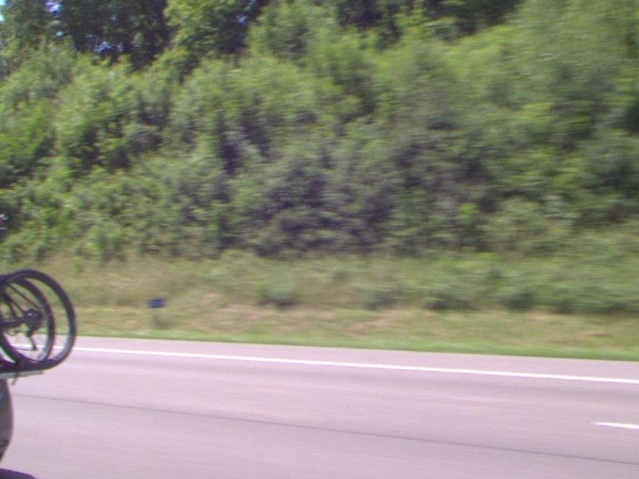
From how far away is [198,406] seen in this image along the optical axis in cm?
965

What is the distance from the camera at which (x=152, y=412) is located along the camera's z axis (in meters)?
9.10

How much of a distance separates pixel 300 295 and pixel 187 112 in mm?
14517

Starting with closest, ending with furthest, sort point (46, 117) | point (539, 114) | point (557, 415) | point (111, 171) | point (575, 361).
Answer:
point (557, 415), point (575, 361), point (539, 114), point (111, 171), point (46, 117)

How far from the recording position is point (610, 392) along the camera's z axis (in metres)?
10.9

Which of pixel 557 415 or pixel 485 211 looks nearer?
pixel 557 415

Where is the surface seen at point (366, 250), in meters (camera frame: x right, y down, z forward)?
(1.44, 0.33, 23.61)

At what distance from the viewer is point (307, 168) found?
2623 cm

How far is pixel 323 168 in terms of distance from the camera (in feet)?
84.8

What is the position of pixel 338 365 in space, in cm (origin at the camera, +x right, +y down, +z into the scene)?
(36, 222, 1415)

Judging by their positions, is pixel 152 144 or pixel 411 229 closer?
pixel 411 229

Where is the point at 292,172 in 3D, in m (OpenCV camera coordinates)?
(-0.87, -2.14, 26.28)

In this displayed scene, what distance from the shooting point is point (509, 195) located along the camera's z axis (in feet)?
74.4

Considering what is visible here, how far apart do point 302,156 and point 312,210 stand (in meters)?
2.62

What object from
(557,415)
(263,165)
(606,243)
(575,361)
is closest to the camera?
(557,415)

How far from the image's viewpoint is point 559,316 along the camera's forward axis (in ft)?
60.5

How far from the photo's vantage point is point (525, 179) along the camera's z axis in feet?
72.8

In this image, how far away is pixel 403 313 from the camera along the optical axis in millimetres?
20397

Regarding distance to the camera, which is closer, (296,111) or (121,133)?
(296,111)

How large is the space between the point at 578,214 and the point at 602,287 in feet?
10.5

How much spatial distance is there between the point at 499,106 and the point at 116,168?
1744 cm

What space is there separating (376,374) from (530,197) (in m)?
11.3

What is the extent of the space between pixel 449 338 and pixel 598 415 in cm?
979
